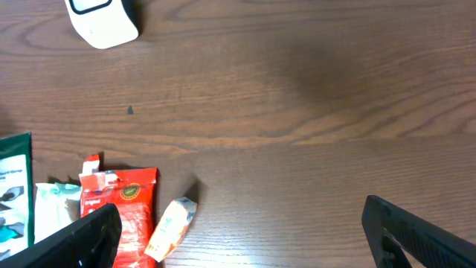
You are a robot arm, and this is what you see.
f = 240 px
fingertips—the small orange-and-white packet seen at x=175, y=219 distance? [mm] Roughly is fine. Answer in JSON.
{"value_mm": 233}

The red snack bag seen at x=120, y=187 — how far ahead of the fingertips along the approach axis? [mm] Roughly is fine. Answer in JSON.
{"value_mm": 215}

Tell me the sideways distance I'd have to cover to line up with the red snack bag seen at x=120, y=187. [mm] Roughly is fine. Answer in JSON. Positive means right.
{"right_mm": -172}

